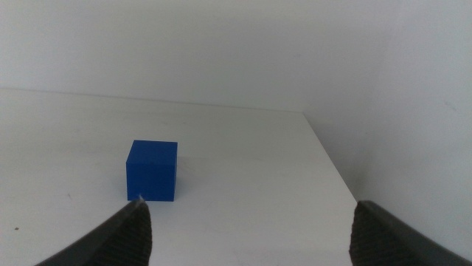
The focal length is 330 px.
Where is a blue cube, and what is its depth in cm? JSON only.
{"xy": [151, 162], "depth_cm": 36.4}
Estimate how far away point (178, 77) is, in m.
0.630
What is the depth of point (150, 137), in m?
0.517
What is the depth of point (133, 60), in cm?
61.2
